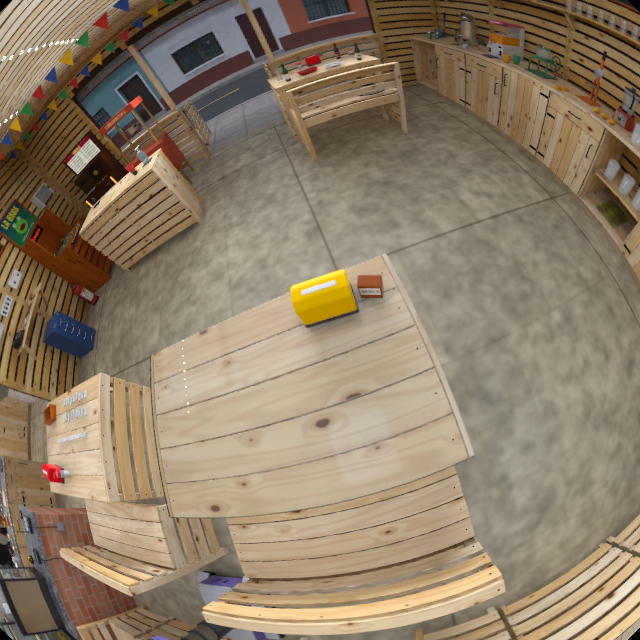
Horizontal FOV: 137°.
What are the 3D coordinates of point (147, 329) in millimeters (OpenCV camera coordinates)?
(-1670, 92, 2218)

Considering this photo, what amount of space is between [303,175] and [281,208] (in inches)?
19.12

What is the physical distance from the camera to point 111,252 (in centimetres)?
244.8

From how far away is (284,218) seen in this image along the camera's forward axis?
7.275ft

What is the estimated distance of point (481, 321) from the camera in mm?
1423

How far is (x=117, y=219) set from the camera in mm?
2066

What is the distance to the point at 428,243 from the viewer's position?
5.670ft

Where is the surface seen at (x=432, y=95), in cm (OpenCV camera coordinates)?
(160.0, -319.3, 261.5)

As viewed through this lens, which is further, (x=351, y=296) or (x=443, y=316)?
(x=443, y=316)

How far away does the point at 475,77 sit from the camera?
5.571ft

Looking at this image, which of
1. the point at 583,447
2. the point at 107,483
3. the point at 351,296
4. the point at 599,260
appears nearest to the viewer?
the point at 351,296

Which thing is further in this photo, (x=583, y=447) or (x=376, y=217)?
(x=376, y=217)

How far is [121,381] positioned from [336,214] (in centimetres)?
195.2

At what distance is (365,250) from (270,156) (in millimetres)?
1973

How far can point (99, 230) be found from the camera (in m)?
2.07

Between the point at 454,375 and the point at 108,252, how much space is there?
3518 mm

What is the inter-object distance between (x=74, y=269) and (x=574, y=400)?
16.931 ft

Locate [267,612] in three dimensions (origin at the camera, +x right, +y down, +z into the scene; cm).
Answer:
(-16.8, 93.6, 47.1)

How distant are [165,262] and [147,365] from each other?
115.2cm

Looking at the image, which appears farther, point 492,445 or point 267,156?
point 267,156

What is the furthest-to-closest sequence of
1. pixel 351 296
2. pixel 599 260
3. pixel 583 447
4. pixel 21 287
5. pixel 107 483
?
pixel 21 287
pixel 599 260
pixel 583 447
pixel 107 483
pixel 351 296

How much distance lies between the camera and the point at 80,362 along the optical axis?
2.48m

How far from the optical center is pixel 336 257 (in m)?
1.89
